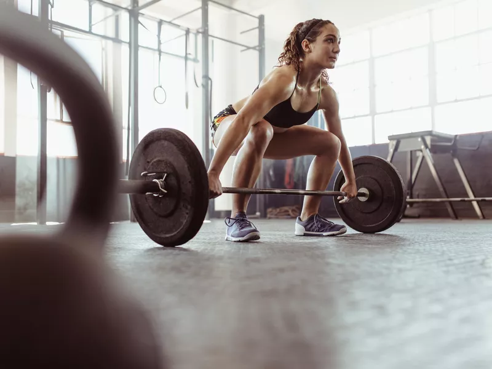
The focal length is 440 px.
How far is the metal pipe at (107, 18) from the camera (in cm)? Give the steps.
Edge pixels: (92, 23), (126, 11)
Actual size ≈ 34.6 cm
Apparent size = √((126 − 92)² + (23 − 11)²) = 36 px
Distance from the camera = focal length × actual size ÷ apparent size = 440 × 34.6 ÷ 36 = 422.9 cm
